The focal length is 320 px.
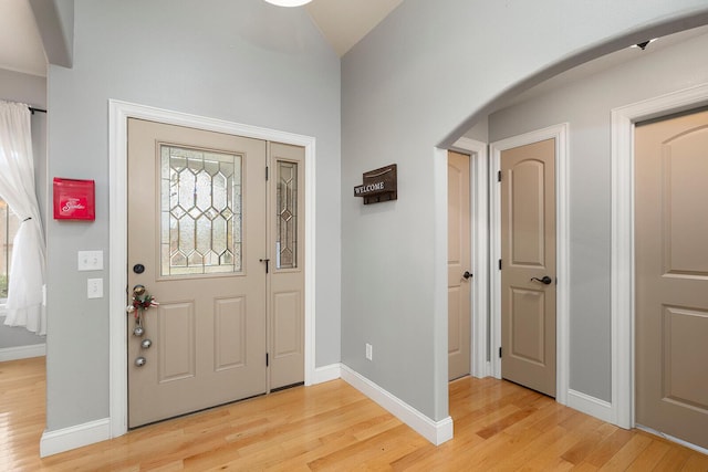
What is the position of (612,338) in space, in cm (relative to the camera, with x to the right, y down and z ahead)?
(188, 75, 231)

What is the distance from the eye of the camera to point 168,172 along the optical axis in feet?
7.80

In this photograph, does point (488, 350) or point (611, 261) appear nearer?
point (611, 261)

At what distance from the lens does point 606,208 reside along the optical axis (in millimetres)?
2361

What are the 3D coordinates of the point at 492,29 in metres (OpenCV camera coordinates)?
(0.78, -1.16, 1.78)

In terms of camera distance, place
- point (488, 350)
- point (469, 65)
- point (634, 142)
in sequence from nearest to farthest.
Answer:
1. point (469, 65)
2. point (634, 142)
3. point (488, 350)

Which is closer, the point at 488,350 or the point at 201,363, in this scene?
the point at 201,363

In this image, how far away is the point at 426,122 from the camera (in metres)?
2.20

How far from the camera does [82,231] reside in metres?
2.05

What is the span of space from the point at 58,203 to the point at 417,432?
9.01 ft

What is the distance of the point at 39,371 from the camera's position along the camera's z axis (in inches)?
121

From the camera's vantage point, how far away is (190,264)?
2.45 meters

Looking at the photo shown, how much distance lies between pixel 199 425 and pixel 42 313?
2489mm

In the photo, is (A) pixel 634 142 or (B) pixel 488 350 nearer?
(A) pixel 634 142

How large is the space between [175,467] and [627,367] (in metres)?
3.05

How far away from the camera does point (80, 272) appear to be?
6.73 feet

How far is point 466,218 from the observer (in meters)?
3.11

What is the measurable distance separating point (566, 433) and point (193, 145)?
11.2 feet

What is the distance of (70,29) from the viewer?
195cm

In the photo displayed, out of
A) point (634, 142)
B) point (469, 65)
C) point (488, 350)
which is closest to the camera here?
point (469, 65)

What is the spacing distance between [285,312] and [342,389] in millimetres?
856

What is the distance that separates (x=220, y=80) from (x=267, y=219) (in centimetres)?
116

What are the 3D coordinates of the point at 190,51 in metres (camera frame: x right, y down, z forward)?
(-1.24, -1.40, 2.41)
